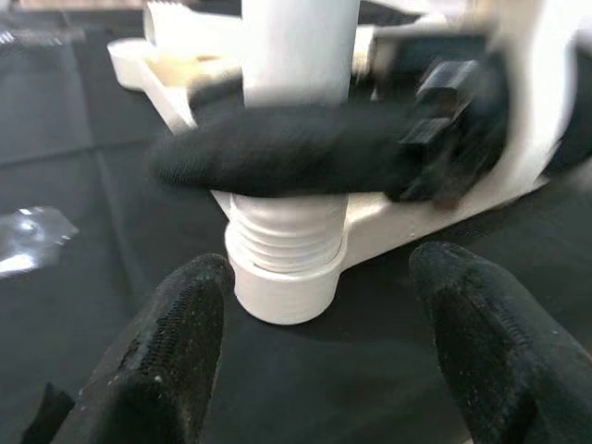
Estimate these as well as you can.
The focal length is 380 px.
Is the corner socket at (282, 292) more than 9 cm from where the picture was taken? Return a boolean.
true

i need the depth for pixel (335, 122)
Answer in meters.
about 0.096 m

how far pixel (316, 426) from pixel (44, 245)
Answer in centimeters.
about 19.9 cm

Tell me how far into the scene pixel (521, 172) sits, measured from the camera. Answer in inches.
about 4.4 in

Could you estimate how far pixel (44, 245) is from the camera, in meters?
about 0.238 m

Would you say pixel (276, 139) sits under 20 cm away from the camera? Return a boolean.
true

